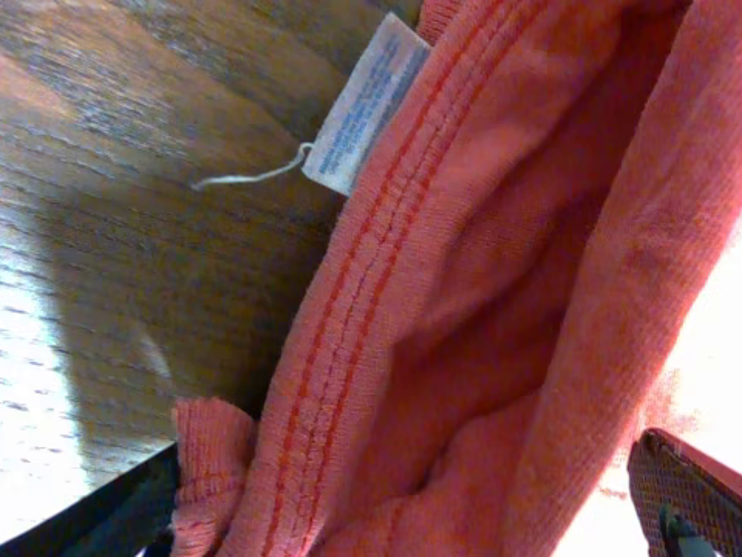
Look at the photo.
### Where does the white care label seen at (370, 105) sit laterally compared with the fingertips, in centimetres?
1.0 centimetres left, more or less.

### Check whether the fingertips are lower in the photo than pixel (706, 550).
No.

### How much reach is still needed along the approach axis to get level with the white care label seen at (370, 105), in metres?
The white care label seen at (370, 105) is 0.032 metres ahead.

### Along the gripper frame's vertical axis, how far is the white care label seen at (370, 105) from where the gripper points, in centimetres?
The up/down offset of the white care label seen at (370, 105) from the tool axis, in the tool frame, is 6.0 centimetres up.

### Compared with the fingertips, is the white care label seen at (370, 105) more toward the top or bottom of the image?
The white care label seen at (370, 105) is closer to the top edge than the fingertips.

